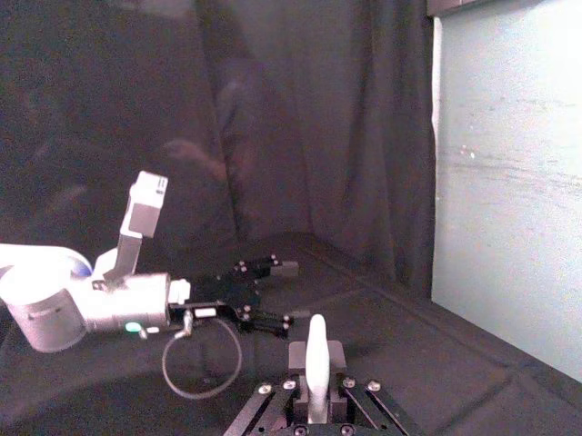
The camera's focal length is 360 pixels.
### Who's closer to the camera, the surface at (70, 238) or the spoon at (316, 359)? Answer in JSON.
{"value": "spoon at (316, 359)"}

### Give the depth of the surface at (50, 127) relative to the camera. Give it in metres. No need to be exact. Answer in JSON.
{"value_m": 0.65}

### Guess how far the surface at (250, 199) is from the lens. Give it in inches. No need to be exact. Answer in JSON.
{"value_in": 32}

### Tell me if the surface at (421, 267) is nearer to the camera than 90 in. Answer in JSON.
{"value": true}

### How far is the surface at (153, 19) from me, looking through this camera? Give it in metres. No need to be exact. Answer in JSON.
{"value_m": 0.64}

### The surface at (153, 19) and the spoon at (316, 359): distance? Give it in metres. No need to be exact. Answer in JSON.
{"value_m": 0.70}

